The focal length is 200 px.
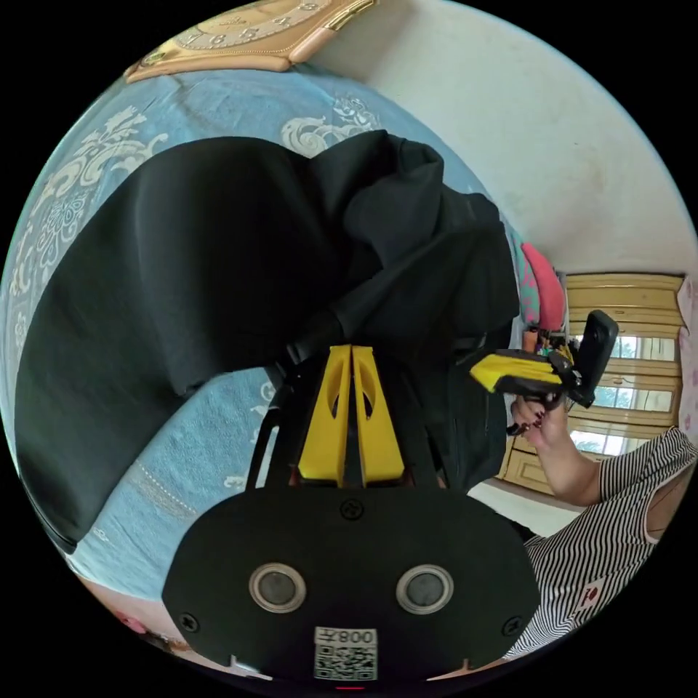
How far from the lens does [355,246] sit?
201mm

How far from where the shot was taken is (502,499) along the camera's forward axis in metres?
1.35

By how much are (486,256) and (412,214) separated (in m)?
0.20

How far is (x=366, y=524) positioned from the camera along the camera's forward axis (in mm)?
43

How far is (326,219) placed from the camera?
0.17 meters

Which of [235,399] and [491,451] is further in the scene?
[491,451]

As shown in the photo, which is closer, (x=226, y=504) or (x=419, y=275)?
(x=226, y=504)

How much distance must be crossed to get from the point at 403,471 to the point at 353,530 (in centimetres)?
2.8

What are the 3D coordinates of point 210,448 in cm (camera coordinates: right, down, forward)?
(-12.8, 8.7, 14.8)

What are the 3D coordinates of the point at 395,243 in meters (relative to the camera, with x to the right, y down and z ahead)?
(0.046, -0.111, 0.185)

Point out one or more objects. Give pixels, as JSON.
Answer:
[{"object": "blue bedspread", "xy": [80, 189]}, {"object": "black jacket", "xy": [218, 247]}]

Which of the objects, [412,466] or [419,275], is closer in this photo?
[412,466]

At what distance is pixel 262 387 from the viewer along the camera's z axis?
0.574ft

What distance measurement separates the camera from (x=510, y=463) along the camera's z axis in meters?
1.38

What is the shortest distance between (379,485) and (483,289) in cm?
33.8

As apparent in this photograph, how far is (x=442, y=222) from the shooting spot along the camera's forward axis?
21.5 centimetres

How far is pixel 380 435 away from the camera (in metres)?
0.07

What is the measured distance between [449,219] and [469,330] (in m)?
0.17
